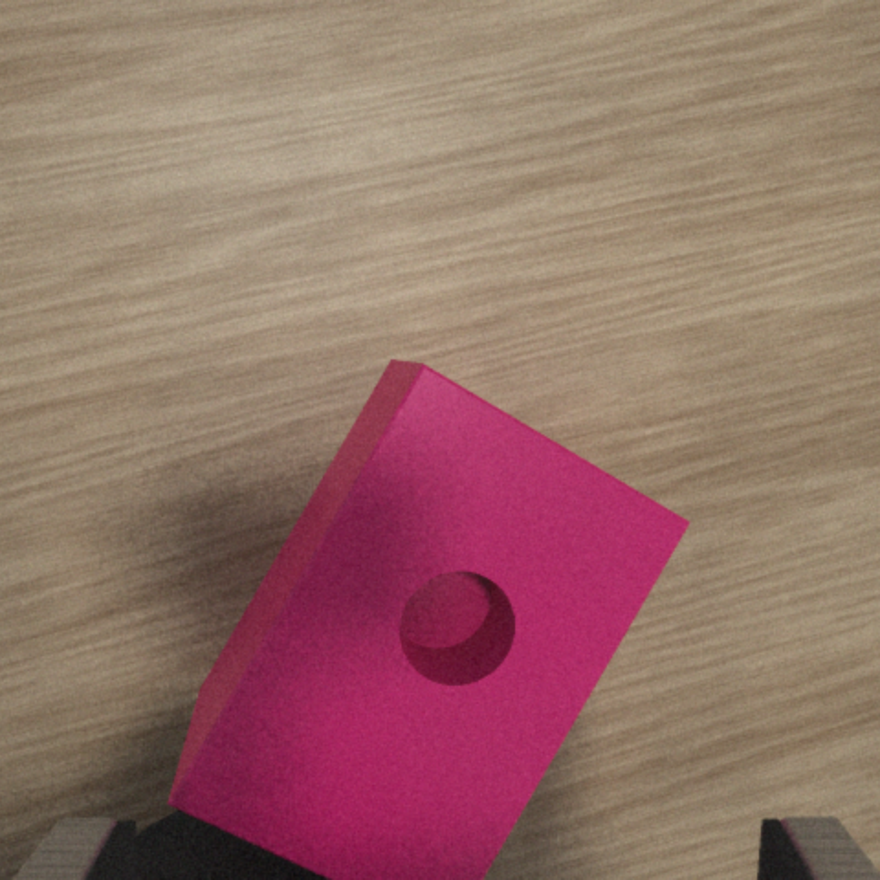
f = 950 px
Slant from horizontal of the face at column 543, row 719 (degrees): 0
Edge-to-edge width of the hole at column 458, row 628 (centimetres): 1.8
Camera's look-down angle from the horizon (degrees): 80
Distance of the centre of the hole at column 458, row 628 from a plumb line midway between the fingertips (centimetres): 1.4
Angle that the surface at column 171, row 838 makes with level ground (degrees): 90
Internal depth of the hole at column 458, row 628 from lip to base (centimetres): 1.8
